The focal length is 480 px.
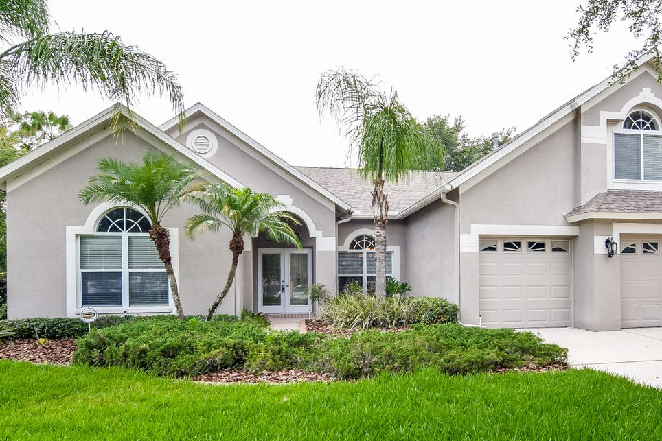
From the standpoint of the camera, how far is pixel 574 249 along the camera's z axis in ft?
38.9

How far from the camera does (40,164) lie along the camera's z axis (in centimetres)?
1169

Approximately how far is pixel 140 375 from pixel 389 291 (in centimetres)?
827

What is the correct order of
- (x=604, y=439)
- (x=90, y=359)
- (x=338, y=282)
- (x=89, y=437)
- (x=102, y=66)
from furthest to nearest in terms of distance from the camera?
(x=338, y=282) → (x=102, y=66) → (x=90, y=359) → (x=89, y=437) → (x=604, y=439)

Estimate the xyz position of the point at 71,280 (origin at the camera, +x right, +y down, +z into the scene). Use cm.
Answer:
(-559, 135, 1145)

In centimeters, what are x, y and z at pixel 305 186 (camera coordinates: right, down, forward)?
(-64, -93, 1359)

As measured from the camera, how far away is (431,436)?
13.0 ft

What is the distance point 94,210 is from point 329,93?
6.01 m

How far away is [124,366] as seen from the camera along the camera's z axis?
7.72 metres

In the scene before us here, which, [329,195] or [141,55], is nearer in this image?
[141,55]

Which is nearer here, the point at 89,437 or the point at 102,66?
the point at 89,437

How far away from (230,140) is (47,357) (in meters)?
7.66

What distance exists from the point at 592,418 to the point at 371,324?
23.9 ft

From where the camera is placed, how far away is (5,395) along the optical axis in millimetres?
6212

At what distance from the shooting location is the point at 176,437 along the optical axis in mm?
4312

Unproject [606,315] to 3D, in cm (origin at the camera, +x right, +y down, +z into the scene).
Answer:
(662, 230, 1077)

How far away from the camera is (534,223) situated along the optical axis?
11710 mm

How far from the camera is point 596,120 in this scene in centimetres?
1170

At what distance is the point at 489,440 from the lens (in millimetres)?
3778

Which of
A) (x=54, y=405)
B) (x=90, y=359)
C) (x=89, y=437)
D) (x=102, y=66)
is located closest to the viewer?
(x=89, y=437)

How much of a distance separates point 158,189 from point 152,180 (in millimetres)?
243

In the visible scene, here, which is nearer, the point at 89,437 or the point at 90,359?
the point at 89,437

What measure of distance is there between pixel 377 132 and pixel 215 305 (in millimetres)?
5417
